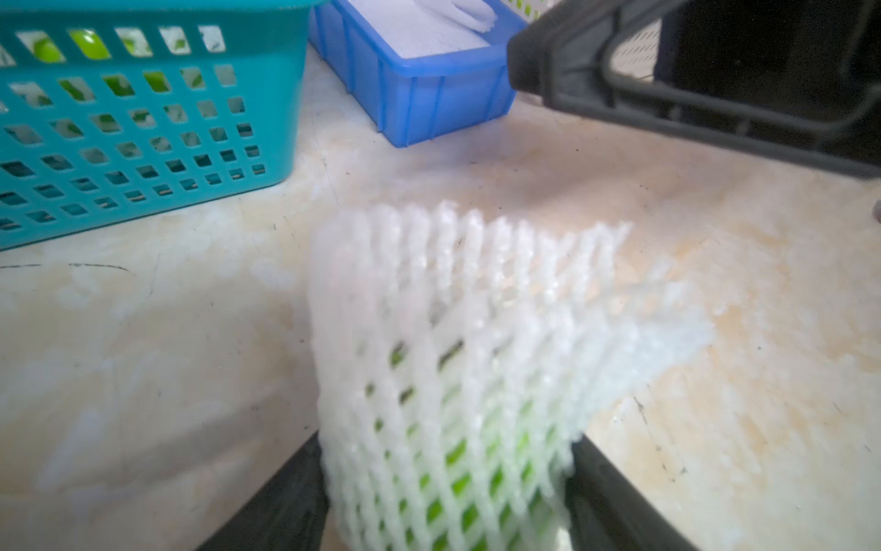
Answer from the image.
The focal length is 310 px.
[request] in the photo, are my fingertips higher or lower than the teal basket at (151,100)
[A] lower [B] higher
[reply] A
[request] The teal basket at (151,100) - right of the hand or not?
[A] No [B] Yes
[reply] A
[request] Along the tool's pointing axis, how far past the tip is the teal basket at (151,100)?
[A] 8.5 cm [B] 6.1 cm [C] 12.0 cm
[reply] B
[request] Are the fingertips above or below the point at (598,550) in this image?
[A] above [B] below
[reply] A
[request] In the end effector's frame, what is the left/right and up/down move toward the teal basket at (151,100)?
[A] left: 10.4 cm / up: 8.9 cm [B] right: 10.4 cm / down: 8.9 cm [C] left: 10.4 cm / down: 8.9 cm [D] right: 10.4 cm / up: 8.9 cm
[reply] A
